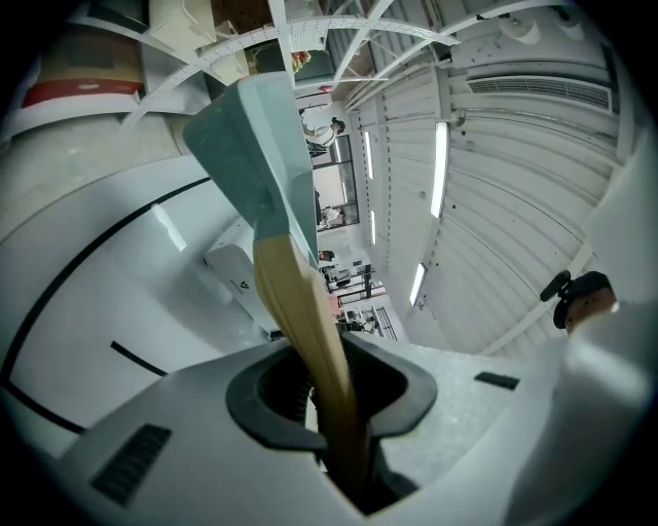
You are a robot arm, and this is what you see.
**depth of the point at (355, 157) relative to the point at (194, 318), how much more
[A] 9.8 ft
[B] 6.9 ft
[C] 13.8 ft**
C

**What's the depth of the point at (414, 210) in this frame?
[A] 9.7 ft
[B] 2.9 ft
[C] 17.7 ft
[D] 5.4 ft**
A

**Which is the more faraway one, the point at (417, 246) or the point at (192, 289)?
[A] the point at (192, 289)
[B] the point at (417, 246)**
B

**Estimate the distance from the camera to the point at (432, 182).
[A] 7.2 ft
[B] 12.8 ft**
A

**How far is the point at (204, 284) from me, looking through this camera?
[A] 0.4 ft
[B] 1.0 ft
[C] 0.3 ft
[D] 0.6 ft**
D

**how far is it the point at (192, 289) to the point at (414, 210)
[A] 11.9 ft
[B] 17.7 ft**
A

